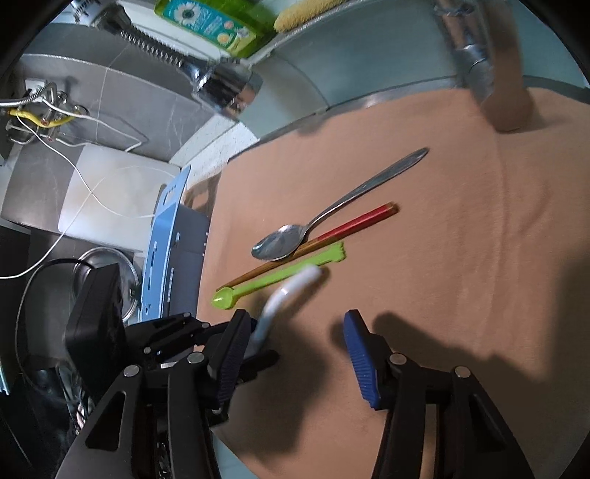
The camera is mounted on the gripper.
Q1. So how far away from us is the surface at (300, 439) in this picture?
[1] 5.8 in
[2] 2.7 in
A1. 1

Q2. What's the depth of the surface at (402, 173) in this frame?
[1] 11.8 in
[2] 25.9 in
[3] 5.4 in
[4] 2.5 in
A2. 3

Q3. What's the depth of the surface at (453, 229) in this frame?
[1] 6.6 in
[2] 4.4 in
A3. 2

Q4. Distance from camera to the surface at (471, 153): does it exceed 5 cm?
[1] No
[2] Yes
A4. 2

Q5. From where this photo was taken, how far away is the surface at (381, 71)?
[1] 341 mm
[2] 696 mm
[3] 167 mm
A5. 3

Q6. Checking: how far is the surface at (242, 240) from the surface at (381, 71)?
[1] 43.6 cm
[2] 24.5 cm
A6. 2

